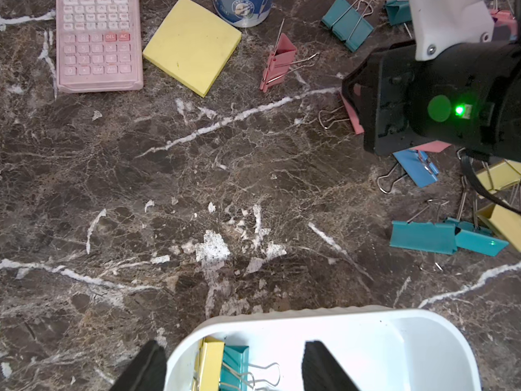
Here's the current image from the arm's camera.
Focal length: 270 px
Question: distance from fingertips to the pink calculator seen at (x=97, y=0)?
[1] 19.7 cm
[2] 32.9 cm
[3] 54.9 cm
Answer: 2

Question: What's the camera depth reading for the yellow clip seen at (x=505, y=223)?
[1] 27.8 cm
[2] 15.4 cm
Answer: 1

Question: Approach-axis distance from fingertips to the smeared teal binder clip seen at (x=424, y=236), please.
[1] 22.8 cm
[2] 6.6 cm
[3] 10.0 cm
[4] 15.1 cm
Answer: 4

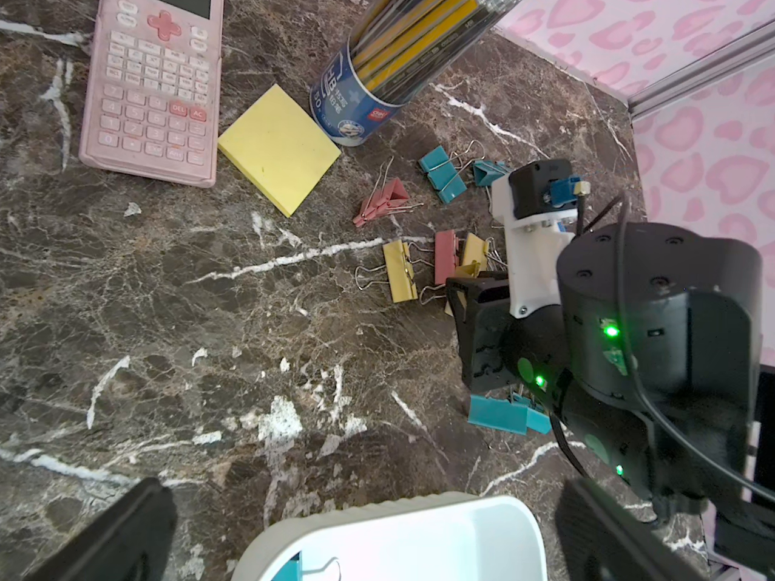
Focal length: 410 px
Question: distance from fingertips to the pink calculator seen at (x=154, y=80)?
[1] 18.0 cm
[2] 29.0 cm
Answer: 2

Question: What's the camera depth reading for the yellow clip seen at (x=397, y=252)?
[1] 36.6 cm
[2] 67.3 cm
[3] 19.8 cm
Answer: 1

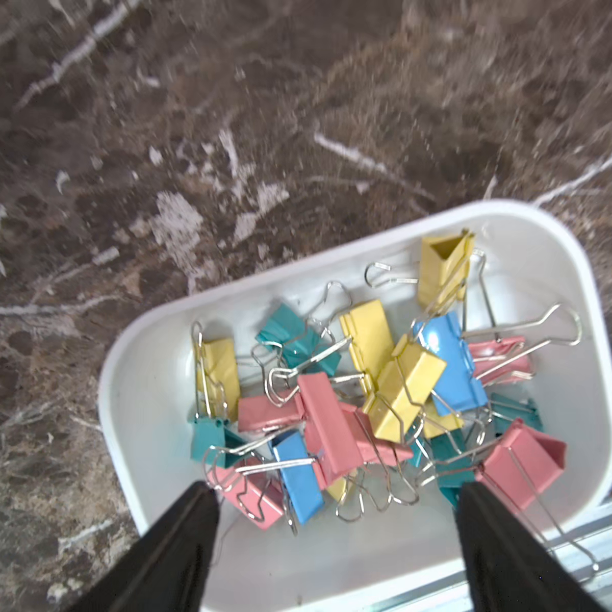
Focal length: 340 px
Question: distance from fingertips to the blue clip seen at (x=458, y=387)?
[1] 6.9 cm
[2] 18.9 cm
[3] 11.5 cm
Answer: 3

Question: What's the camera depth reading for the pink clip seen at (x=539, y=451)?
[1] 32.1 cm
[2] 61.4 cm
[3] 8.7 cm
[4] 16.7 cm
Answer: 4

